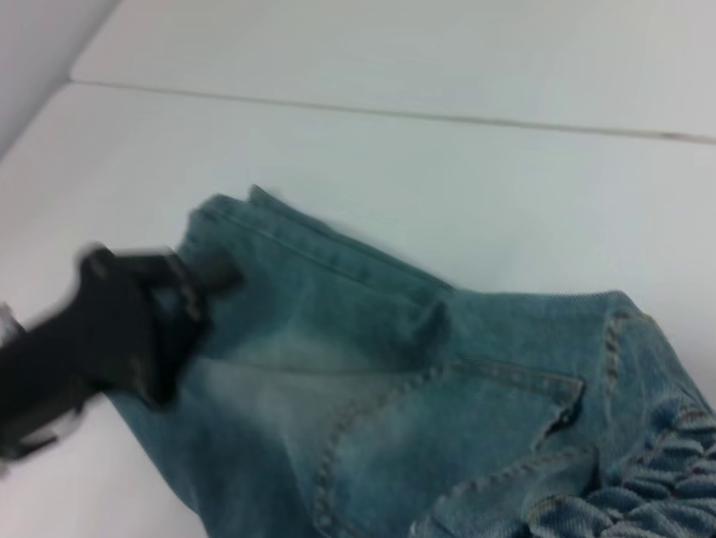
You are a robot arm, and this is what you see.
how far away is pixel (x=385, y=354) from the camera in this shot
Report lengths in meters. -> 0.419 m
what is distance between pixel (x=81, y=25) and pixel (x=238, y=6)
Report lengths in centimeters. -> 25.5 cm
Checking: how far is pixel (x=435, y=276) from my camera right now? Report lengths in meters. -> 0.437 m
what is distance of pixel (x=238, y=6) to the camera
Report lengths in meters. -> 0.753 m
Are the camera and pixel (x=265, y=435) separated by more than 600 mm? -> No
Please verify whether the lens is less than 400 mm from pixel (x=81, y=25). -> No
